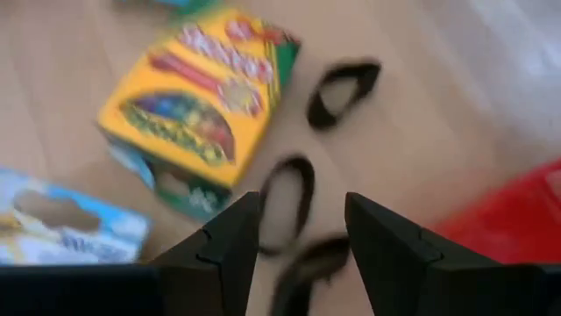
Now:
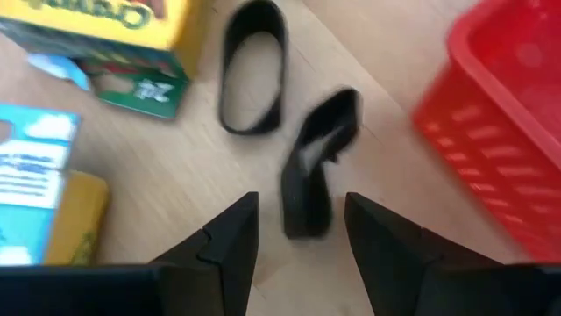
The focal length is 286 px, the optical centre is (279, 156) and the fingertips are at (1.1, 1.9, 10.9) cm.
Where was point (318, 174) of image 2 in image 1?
[306, 289]
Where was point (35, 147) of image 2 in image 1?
[115, 239]
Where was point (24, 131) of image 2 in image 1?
[110, 226]
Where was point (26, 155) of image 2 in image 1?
[107, 245]
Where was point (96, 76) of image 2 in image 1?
[159, 175]
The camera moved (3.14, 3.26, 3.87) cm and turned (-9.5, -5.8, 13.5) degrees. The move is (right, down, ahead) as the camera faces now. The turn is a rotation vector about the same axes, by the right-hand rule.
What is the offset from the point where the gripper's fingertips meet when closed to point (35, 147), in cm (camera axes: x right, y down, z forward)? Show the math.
In image 1: (115, 239)
Lens distortion: small
Without the rotation = (115, 239) rotated by (9.5, 5.8, -13.5) degrees = (173, 217)
Disparity in x = 173 − 35 = 138 px
Pixels from centre = 173 − 279 = -106 px
Depth = (focal length × move right − pixels from centre × move ahead) ÷ disparity = (286 × 3.14 − (-106) × 3.87) ÷ 138 = (898.04 − (-410.22)) ÷ 138 = 1308.26 ÷ 138 = 9.5 cm
Right of the camera = (x − centre x) × depth ÷ focal length = (35 − 279) × 9.5 ÷ 286 = -8.1 cm
Down from the camera = (y − centre y) × depth ÷ focal length = (147 − 156) × 9.5 ÷ 286 = -0.3 cm
Offset = (right, down, depth) − fingertips = (-8.1, -0.3, 9.5) − (1.1, 1.9, 10.9) = (-9.2, -2.2, -1.4) cm
Is that point where the fingertips would close? no
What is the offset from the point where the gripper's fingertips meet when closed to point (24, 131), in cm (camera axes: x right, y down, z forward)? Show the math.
In image 1: (110, 226)
Lens distortion: small
Without the rotation = (110, 226) rotated by (9.5, 5.8, -13.5) degrees = (165, 206)
Disparity in x = 165 − 24 = 141 px
Pixels from centre = 165 − 279 = -114 px
Depth = (focal length × move right − pixels from centre × move ahead) ÷ disparity = (286 × 3.14 − (-114) × 3.87) ÷ 141 = (898.04 − (-441.18)) ÷ 141 = 1339.22 ÷ 141 = 9.5 cm
Right of the camera = (x − centre x) × depth ÷ focal length = (24 − 279) × 9.5 ÷ 286 = -8.5 cm
Down from the camera = (y − centre y) × depth ÷ focal length = (131 − 156) × 9.5 ÷ 286 = -0.8 cm
Offset = (right, down, depth) − fingertips = (-8.5, -0.8, 9.5) − (1.1, 1.9, 10.9) = (-9.6, -2.7, -1.4) cm
Is that point where the fingertips would close? no
